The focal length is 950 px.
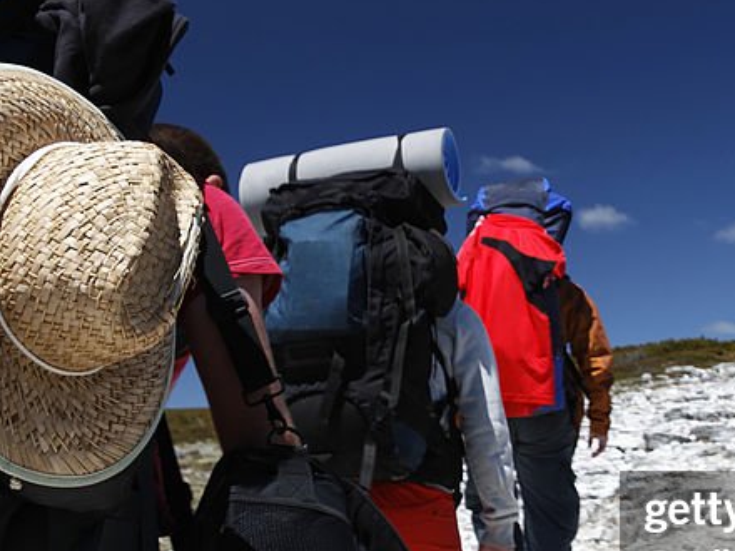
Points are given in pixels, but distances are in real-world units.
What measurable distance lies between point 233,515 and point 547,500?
187 inches

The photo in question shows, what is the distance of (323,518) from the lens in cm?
184

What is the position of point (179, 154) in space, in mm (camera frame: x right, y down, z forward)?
(-552, -354, 2934)

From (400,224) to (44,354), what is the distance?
2.38 metres

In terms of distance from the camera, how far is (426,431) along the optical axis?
12.4 feet

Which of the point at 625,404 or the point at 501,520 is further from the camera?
the point at 625,404

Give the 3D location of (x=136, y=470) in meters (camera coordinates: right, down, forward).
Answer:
(-0.46, 0.39, 1.92)

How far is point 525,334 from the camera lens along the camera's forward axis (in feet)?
18.8

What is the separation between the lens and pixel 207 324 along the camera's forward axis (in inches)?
78.5

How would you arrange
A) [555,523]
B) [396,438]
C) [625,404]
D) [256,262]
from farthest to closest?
1. [625,404]
2. [555,523]
3. [396,438]
4. [256,262]

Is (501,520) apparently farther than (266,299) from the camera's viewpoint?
Yes

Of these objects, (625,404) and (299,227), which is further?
(625,404)

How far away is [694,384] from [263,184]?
83.7 feet

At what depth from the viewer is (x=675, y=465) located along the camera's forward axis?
1355 cm

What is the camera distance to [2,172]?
162cm

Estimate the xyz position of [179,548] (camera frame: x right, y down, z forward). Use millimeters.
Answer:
(-383, 564, 1958)

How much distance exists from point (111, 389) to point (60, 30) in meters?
0.72

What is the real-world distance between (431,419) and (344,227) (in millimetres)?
839

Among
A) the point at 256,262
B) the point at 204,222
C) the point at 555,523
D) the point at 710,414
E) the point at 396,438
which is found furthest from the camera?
the point at 710,414

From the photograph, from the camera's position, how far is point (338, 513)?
1.86 meters

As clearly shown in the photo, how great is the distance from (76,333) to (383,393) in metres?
2.13

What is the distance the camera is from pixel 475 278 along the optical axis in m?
5.86

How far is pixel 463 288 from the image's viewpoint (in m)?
5.91
